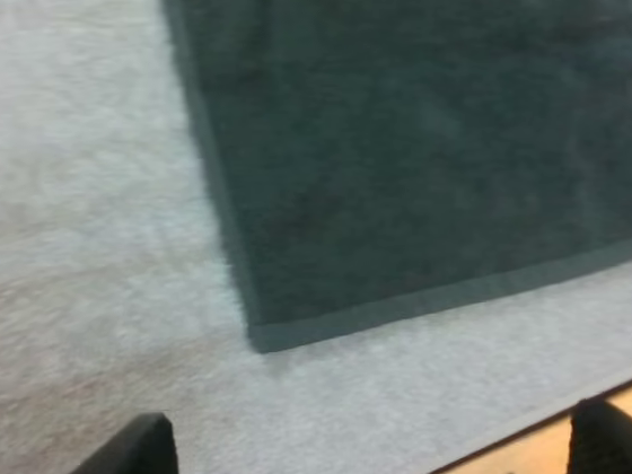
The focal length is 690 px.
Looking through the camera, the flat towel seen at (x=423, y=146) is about fifteen inches away.
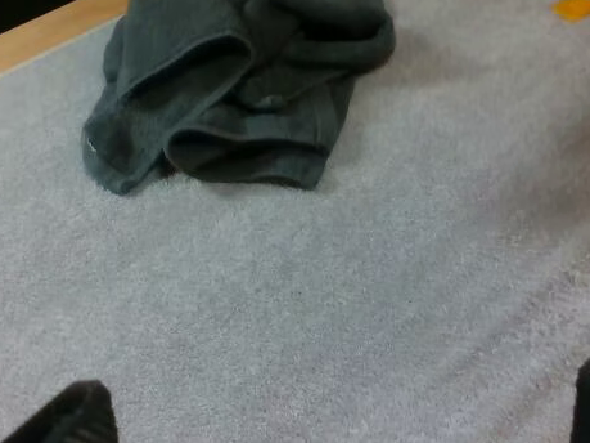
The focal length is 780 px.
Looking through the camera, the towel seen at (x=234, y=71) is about twenty-two inches away.
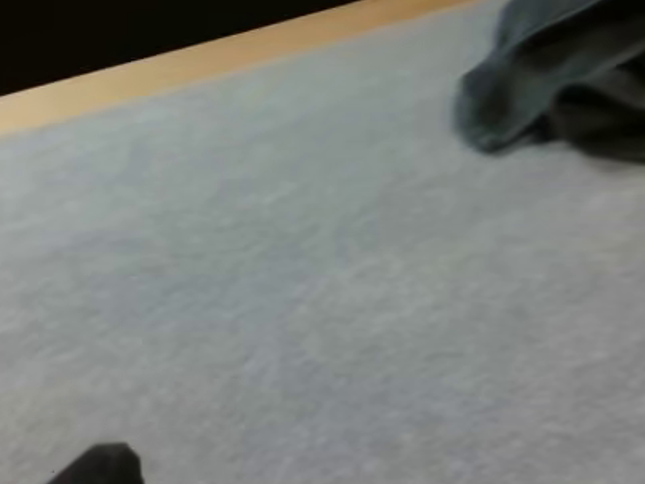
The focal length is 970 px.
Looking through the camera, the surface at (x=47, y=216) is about twenty-three inches away.
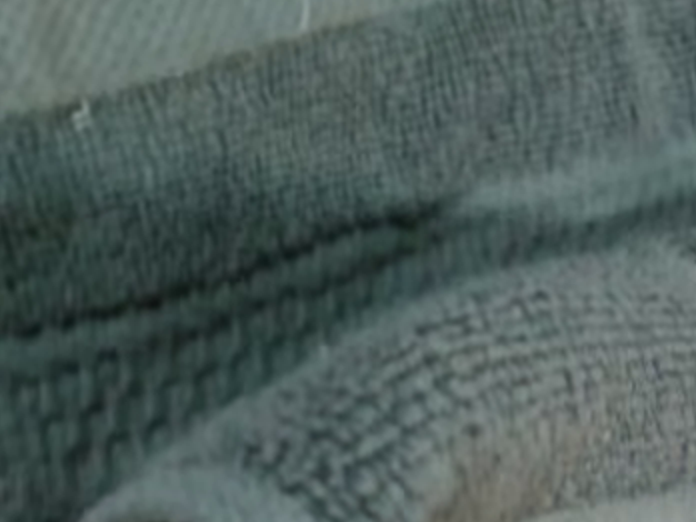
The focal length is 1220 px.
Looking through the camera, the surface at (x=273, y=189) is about five inches away.
